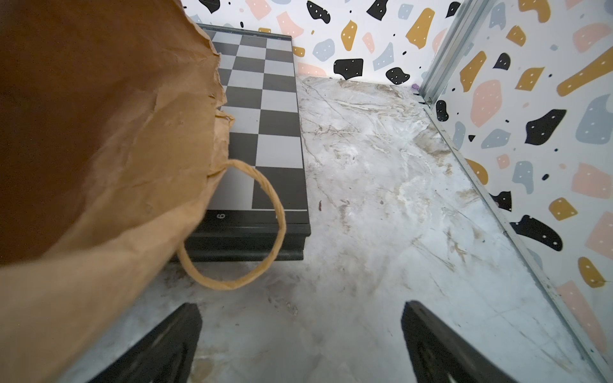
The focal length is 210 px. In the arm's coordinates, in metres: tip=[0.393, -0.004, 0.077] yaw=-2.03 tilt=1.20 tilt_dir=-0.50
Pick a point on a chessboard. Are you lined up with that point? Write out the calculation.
Chessboard: at (235, 234)
Spot straight below the gripper: (292, 340)
Gap right in the image ≈ -0.042 m
Gap up in the image ≈ 0.047 m
Image right, in the arm's axes = (cos(yaw), sin(yaw)) = (cos(-2.03), sin(-2.03)) = (-0.443, -0.896)
Image up, in the arm's axes = (-sin(yaw), cos(yaw)) = (0.896, -0.443)
Move = gap right × image right + gap up × image up = -0.042 × (-0.443, -0.896) + 0.047 × (0.896, -0.443) = (0.061, 0.017) m
Target = tip + move = (0.393, -0.004) + (0.061, 0.017) = (0.454, 0.013) m
Distance to move = √(0.061² + 0.017²) = 0.063 m
Lined up (within 0.02 m)? 0.063 ≥ 0.02, so no
